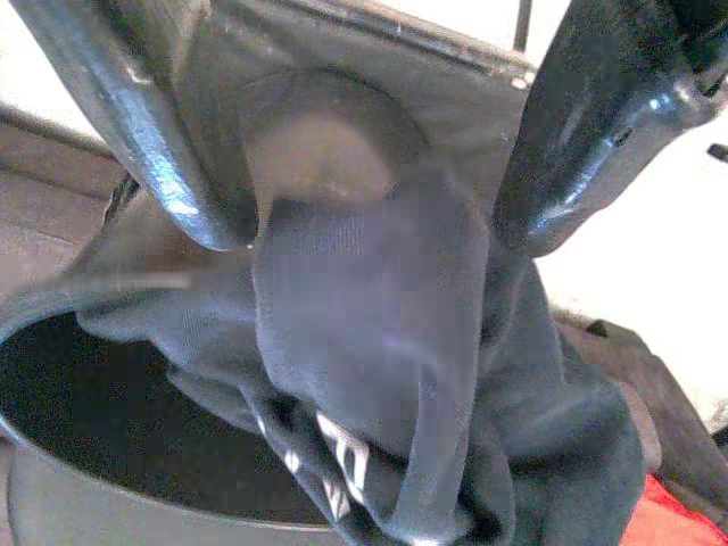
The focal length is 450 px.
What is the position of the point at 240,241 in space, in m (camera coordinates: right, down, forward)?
(-0.028, -0.009, 0.103)

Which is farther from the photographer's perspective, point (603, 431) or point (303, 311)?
point (603, 431)

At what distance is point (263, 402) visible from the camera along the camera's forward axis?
0.638ft

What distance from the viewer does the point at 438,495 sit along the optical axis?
113 mm

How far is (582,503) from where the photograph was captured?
16.9 centimetres

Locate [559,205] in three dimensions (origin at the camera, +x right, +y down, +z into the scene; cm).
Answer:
(3.4, -1.3, 7.8)

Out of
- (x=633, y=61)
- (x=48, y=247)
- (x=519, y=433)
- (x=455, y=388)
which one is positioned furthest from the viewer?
(x=48, y=247)

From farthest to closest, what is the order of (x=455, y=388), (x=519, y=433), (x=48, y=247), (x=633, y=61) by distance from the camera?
1. (x=48, y=247)
2. (x=519, y=433)
3. (x=455, y=388)
4. (x=633, y=61)

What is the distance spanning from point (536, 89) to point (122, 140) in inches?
2.70

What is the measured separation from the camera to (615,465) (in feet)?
0.569

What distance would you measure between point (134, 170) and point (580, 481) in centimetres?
18.3

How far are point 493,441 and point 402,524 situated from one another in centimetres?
4.4

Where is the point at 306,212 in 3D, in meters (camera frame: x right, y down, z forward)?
(-0.013, -0.015, 0.103)

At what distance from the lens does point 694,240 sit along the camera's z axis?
0.961 metres

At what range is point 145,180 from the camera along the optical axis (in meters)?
0.071

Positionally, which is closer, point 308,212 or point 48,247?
point 308,212

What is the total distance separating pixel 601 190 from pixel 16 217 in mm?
777

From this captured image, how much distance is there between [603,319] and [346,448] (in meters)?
1.172

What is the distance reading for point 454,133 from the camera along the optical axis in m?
0.410

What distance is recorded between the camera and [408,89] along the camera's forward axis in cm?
38.9

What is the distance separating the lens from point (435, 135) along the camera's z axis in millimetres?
412

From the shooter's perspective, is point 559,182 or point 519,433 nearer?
point 559,182

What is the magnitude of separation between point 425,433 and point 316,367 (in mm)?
32
